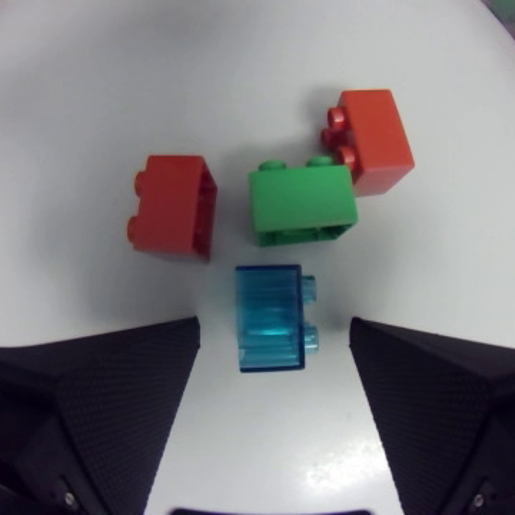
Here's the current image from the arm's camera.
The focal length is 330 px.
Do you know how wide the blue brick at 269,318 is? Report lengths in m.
0.020 m
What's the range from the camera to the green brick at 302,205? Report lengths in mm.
96 mm
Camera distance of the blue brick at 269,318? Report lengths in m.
0.093 m
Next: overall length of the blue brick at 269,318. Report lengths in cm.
3.2 cm
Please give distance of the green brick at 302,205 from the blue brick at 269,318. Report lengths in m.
0.035 m
